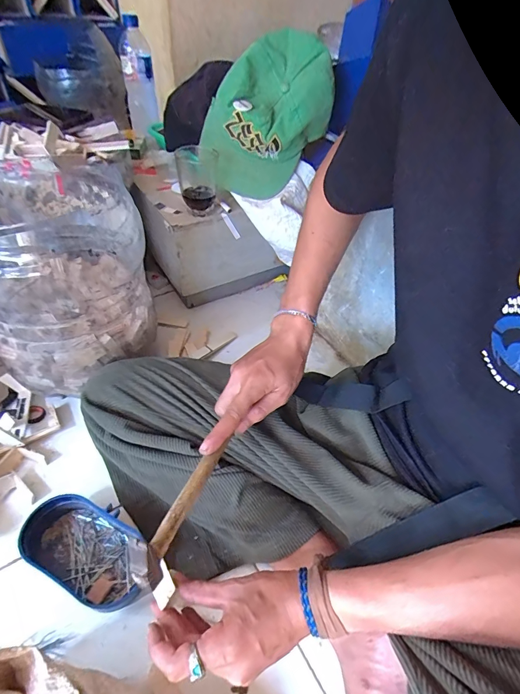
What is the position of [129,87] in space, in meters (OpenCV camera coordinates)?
(-0.289, -0.573, 0.806)

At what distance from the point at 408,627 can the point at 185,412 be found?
306 mm

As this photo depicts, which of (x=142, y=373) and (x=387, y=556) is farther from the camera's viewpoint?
(x=142, y=373)

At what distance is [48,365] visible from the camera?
1.658 ft

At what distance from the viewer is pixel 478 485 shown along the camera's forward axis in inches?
12.44

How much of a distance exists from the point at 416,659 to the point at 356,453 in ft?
0.625

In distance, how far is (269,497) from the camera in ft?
1.476

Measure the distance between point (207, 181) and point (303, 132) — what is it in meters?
0.180

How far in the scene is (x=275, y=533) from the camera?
0.432 meters

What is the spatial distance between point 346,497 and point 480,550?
0.131 m

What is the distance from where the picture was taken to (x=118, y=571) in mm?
438

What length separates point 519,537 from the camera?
277 millimetres

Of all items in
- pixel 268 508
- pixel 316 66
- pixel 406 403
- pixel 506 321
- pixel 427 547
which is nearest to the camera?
pixel 506 321

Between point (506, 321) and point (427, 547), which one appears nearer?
point (506, 321)

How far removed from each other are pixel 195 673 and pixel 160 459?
0.210m

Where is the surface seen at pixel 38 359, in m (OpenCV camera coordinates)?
(-0.302, 0.017, 0.498)

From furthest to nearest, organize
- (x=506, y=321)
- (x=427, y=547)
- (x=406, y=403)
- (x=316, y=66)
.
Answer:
1. (x=316, y=66)
2. (x=406, y=403)
3. (x=427, y=547)
4. (x=506, y=321)

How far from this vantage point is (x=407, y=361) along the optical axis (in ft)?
1.064

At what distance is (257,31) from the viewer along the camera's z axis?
3.411ft

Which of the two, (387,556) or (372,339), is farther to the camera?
(372,339)

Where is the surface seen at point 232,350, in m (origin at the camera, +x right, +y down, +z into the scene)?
(-0.054, 0.006, 0.709)

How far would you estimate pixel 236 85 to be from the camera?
57.8cm

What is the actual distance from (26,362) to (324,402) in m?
0.408
